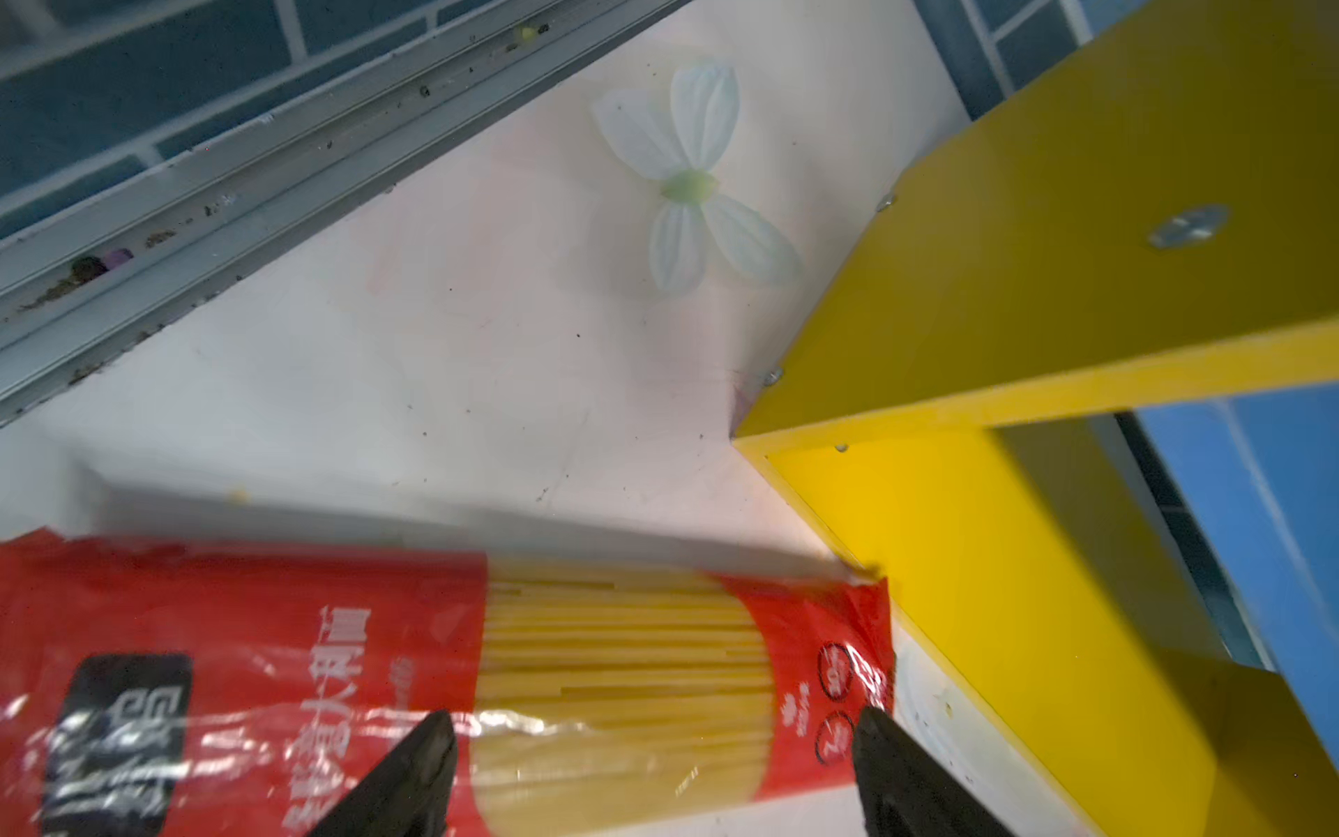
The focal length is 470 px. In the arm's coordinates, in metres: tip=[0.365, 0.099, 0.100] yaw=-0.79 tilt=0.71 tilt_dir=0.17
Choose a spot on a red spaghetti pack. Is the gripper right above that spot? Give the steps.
Red spaghetti pack: pixel (216, 678)
Where the gripper would land: (556, 644)
Offset right in the image ~ -0.085 m
Offset up in the image ~ 0.004 m
Image right, in the arm's axes = (cos(yaw), sin(yaw)) = (cos(-0.79), sin(-0.79)) = (0.704, -0.710)
Image up, in the arm's axes = (-sin(yaw), cos(yaw)) = (0.710, 0.704)
Move = offset right * image right + offset up * image up = -0.085 * (0.704, -0.710) + 0.004 * (0.710, 0.704) = (-0.057, 0.063) m
Target = tip + move = (0.365, 0.099) + (-0.057, 0.063) = (0.308, 0.162) m
Distance to move = sqrt((-0.057)**2 + 0.063**2) = 0.085 m
Lined up (within 0.02 m)? 0.085 >= 0.02, so no
